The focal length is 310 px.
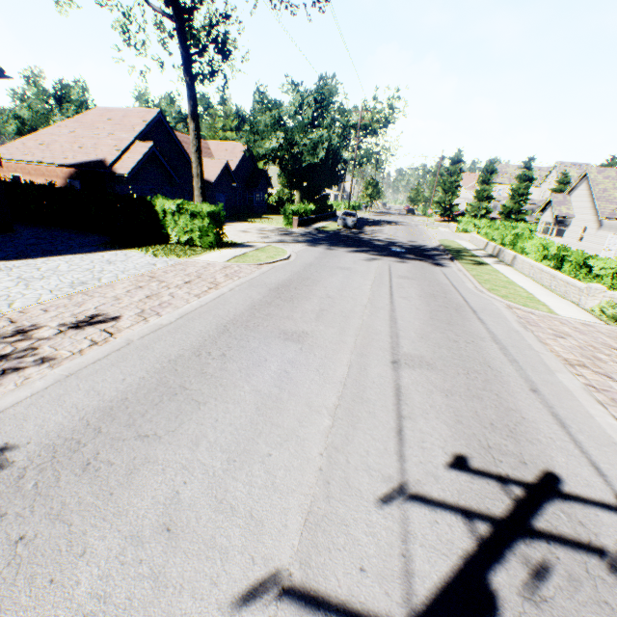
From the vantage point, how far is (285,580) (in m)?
2.76

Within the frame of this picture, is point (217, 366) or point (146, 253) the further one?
point (146, 253)

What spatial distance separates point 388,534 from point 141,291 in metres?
8.74

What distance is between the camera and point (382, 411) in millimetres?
5082

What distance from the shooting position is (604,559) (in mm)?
3174

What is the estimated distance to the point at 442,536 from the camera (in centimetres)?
325

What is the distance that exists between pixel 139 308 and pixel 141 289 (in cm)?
165

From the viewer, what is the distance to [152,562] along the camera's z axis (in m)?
2.79

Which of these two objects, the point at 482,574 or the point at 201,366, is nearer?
the point at 482,574

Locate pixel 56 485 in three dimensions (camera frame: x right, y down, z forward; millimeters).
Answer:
(-2771, 1944, 3391)

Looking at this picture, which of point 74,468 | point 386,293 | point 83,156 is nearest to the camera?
point 74,468

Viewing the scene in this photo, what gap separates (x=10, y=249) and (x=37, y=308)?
7735mm

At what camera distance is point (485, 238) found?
27.7 meters

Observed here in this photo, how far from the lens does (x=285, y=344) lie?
695 cm

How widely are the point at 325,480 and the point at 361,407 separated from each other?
1587 mm

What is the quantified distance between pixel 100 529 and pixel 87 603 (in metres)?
0.62

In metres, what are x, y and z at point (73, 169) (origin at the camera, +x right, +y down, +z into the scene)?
(-15.41, -9.14, 20.25)

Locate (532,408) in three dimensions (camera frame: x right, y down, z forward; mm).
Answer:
(4013, 1786, 5523)

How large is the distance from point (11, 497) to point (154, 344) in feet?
11.2

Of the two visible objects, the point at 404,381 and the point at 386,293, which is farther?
the point at 386,293

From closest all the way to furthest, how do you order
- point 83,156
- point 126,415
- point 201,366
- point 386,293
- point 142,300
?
point 126,415 < point 201,366 < point 142,300 < point 386,293 < point 83,156

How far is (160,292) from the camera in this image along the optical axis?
915 centimetres

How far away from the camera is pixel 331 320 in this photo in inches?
335
